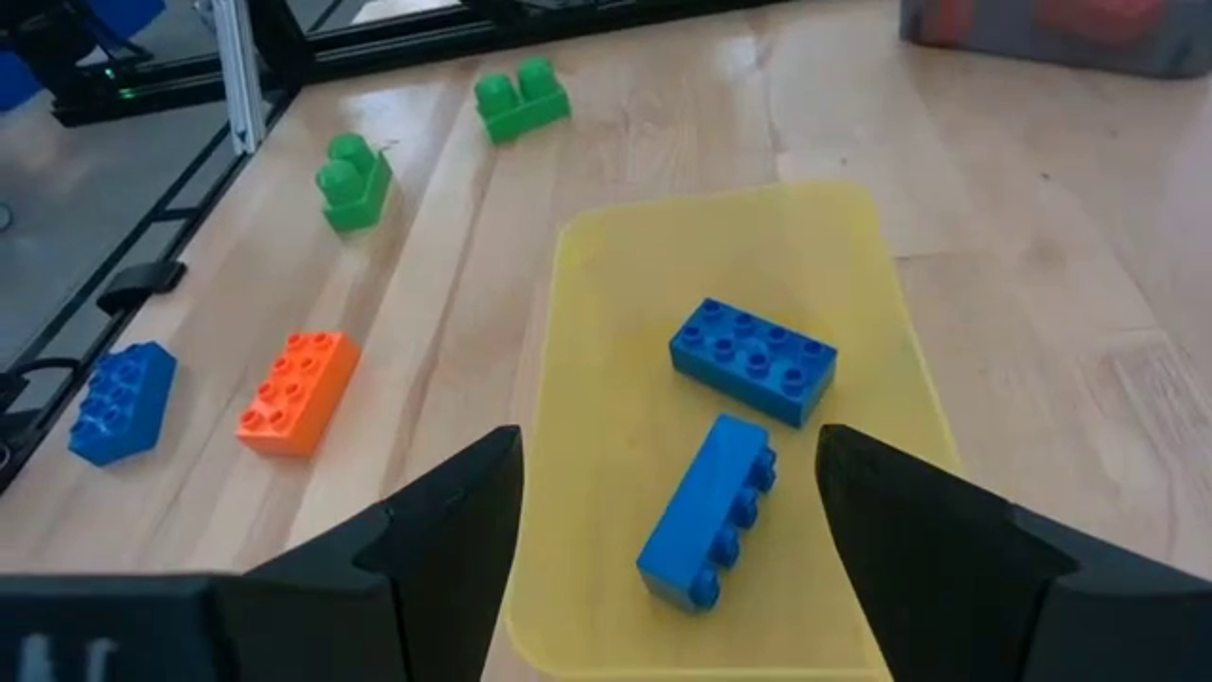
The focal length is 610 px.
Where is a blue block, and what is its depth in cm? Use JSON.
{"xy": [692, 548], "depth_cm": 19.7}
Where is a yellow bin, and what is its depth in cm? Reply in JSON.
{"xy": [771, 249], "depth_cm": 27.4}
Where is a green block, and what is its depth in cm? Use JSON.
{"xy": [519, 110], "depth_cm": 43.1}
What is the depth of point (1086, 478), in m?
0.217
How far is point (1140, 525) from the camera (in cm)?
20.4
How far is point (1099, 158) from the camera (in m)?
0.314
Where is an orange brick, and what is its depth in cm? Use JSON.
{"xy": [285, 419], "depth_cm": 28.1}
